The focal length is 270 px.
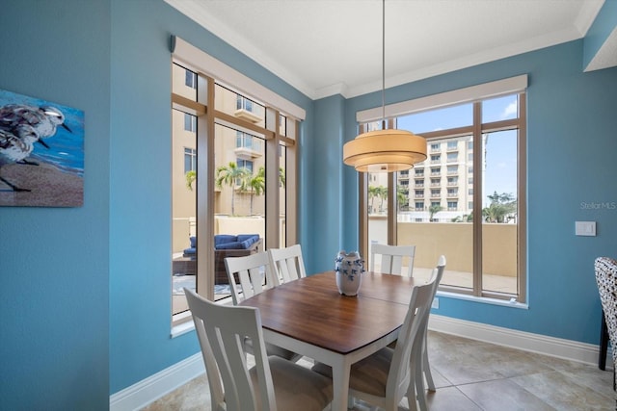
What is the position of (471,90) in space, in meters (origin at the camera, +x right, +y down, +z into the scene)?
(1.67, -1.17, 2.80)

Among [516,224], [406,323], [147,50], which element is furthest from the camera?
[516,224]

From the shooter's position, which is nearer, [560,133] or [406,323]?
[406,323]

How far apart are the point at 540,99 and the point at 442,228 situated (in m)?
1.52

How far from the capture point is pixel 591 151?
2314mm

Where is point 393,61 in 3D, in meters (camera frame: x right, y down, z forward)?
(0.90, -1.53, 2.88)

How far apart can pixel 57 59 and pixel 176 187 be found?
1.11m

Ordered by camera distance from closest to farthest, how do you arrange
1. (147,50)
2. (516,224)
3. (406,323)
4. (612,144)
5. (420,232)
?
(406,323) → (147,50) → (612,144) → (516,224) → (420,232)

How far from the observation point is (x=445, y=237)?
3164mm

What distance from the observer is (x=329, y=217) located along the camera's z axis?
3512mm

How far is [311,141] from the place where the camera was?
364 centimetres

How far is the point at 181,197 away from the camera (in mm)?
2312

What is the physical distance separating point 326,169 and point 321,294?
202 centimetres

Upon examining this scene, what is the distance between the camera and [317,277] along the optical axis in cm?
228

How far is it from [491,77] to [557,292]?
2.11 m

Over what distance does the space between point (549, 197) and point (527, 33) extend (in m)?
1.48

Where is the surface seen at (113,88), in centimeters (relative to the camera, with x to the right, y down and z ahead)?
(-121, -73, 169)

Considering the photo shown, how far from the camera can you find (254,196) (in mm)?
3234

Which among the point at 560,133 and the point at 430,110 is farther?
the point at 430,110

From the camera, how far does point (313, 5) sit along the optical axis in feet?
6.88

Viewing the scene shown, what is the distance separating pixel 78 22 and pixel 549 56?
352cm

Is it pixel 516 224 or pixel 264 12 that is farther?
pixel 516 224

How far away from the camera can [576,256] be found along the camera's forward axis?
2357mm
